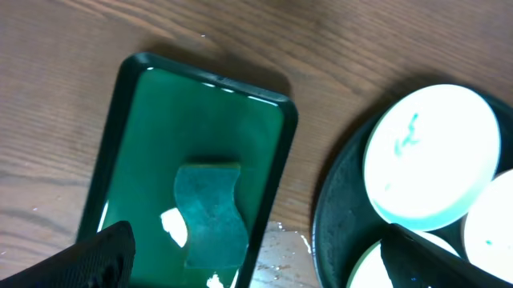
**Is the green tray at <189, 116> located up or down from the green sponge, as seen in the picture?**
up

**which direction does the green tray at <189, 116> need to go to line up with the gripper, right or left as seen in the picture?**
right

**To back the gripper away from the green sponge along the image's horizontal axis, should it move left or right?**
right

